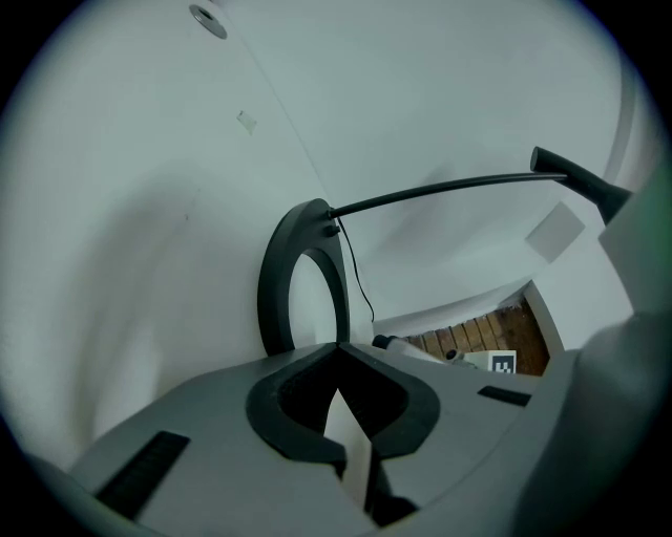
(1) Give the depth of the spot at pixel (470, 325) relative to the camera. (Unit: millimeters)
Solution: Roughly 481 mm.
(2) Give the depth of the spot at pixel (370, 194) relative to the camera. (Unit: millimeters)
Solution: Roughly 311 mm.
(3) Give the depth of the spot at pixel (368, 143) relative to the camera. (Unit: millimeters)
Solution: Roughly 234 mm.
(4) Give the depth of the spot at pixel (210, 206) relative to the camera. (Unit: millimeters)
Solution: Roughly 70 mm.
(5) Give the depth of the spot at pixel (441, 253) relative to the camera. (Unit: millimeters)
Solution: Roughly 440 mm.
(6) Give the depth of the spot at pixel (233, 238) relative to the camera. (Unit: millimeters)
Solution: Roughly 84 mm.
